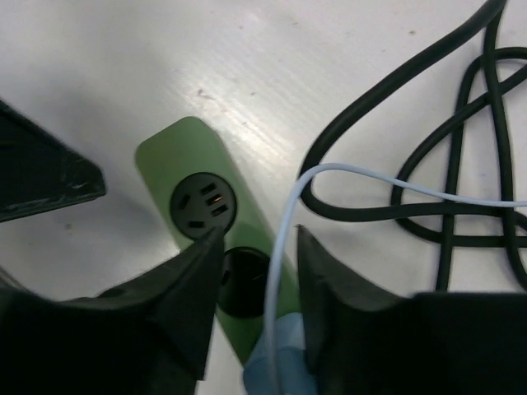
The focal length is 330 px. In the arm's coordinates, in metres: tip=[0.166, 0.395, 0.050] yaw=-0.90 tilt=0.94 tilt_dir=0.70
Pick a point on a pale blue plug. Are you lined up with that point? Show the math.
Pale blue plug: pixel (277, 362)
Where the gripper would land if it went straight down: (262, 233)
Error right in the image ≈ 0.009 m
Error up in the image ≈ -0.047 m
Image right, in the arm's axes = (cos(yaw), sin(yaw)) = (cos(-0.90), sin(-0.90)) = (0.622, -0.783)
Image up, in the arm's axes = (-sin(yaw), cos(yaw)) = (0.783, 0.622)
Move = error right × image right + error up × image up = 0.009 × (0.622, -0.783) + (-0.047) × (0.783, 0.622) = (-0.031, -0.036) m
Target = tip + move = (0.166, 0.395) + (-0.031, -0.036) = (0.135, 0.359) m
Distance to move = √((-0.031)² + (-0.036)²) = 0.048 m
Lined up (within 0.02 m)? 0.048 ≥ 0.02, so no
